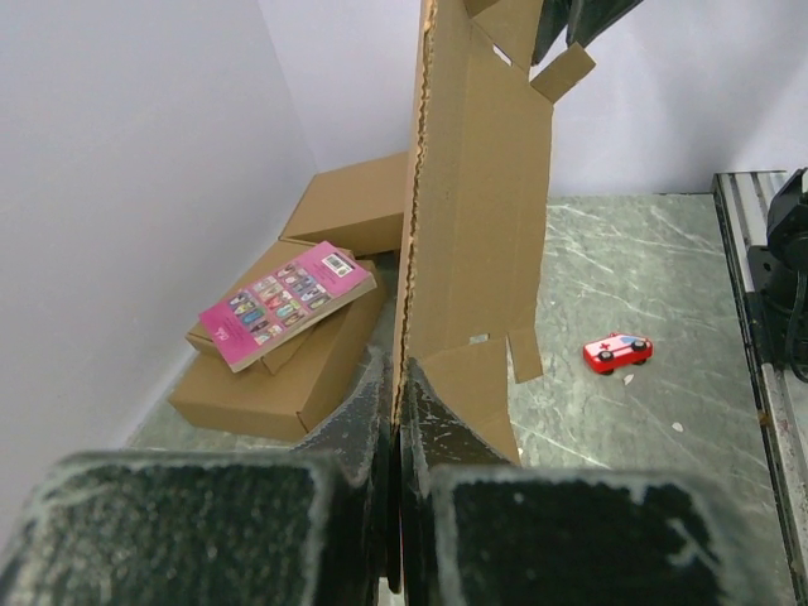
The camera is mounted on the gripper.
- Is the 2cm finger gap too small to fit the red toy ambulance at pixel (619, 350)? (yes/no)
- yes
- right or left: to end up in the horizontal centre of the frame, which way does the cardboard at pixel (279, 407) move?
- right
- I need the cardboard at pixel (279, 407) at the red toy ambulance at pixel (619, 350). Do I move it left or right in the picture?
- right
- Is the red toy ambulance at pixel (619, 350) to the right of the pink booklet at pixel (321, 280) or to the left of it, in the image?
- right
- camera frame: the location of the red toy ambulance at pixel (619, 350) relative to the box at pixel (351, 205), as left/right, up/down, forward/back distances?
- 31.8cm to the right, 19.9cm down and 17.8cm back
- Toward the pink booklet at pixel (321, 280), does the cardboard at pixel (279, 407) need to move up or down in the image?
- up
